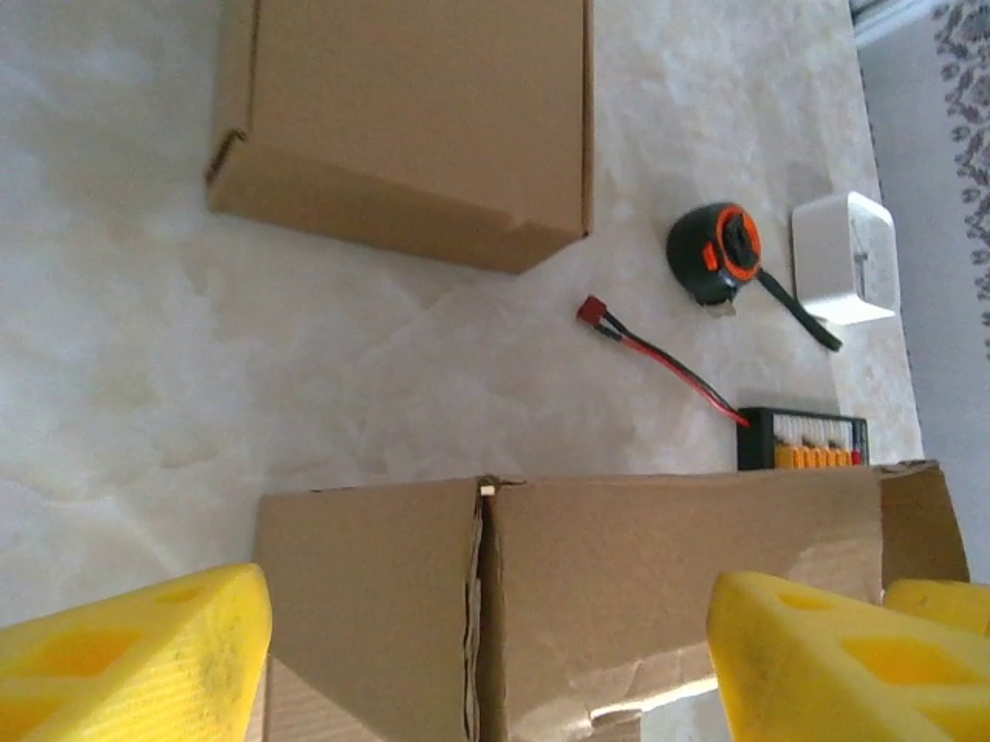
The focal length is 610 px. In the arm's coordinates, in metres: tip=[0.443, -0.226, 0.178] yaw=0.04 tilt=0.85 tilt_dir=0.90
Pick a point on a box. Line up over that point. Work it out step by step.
Box: at (421, 127)
Spot straight below the gripper: (226, 522)
Gap right in the picture ~ 0.046 m
Gap up in the picture ~ 0.145 m
Picture right, in the arm's axes = (cos(yaw), sin(yaw)) = (cos(0.04), sin(0.04)) = (0.999, 0.040)
Picture up, in the arm's axes = (-sin(yaw), cos(yaw)) = (-0.040, 0.999)
Move = gap right * picture right + gap up * picture up = 0.046 * (0.999, 0.040) + 0.145 * (-0.040, 0.999) = (0.040, 0.147) m
Goal = tip + move = (0.443, -0.226) + (0.040, 0.147) = (0.483, -0.079) m
Distance to move = sqrt(0.040**2 + 0.147**2) = 0.152 m
Lined up to begin with (within 0.02 m)? 0.152 >= 0.02, so no
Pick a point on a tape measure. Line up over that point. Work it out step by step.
Tape measure: at (713, 243)
Spot straight below the gripper: (226, 522)
Gap right in the picture ~ 0.246 m
Gap up in the picture ~ 0.150 m
Picture right, in the arm's axes = (cos(yaw), sin(yaw)) = (cos(0.04), sin(0.04)) = (0.999, 0.040)
Picture up, in the arm's axes = (-sin(yaw), cos(yaw)) = (-0.040, 0.999)
Move = gap right * picture right + gap up * picture up = 0.246 * (0.999, 0.040) + 0.150 * (-0.040, 0.999) = (0.240, 0.160) m
Goal = tip + move = (0.443, -0.226) + (0.240, 0.160) = (0.683, -0.066) m
Distance to move = sqrt(0.240**2 + 0.160**2) = 0.288 m
Lined up to begin with (within 0.02 m)? 0.288 >= 0.02, so no
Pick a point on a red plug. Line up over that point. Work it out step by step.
Red plug: at (593, 309)
Spot straight below the gripper: (226, 522)
Gap right in the picture ~ 0.175 m
Gap up in the picture ~ 0.105 m
Picture right, in the arm's axes = (cos(yaw), sin(yaw)) = (cos(0.04), sin(0.04)) = (0.999, 0.040)
Picture up, in the arm's axes = (-sin(yaw), cos(yaw)) = (-0.040, 0.999)
Move = gap right * picture right + gap up * picture up = 0.175 * (0.999, 0.040) + 0.105 * (-0.040, 0.999) = (0.171, 0.112) m
Goal = tip + move = (0.443, -0.226) + (0.171, 0.112) = (0.614, -0.114) m
Distance to move = sqrt(0.171**2 + 0.112**2) = 0.204 m
Lined up to begin with (within 0.02 m)? 0.204 >= 0.02, so no
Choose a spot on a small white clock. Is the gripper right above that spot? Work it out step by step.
Small white clock: at (843, 231)
Spot straight below the gripper: (226, 522)
Gap right in the picture ~ 0.393 m
Gap up in the picture ~ 0.190 m
Picture right, in the arm's axes = (cos(yaw), sin(yaw)) = (cos(0.04), sin(0.04)) = (0.999, 0.040)
Picture up, in the arm's axes = (-sin(yaw), cos(yaw)) = (-0.040, 0.999)
Move = gap right * picture right + gap up * picture up = 0.393 * (0.999, 0.040) + 0.190 * (-0.040, 0.999) = (0.385, 0.206) m
Goal = tip + move = (0.443, -0.226) + (0.385, 0.206) = (0.828, -0.020) m
Distance to move = sqrt(0.385**2 + 0.206**2) = 0.437 m
Lined up (within 0.02 m)? 0.437 >= 0.02, so no
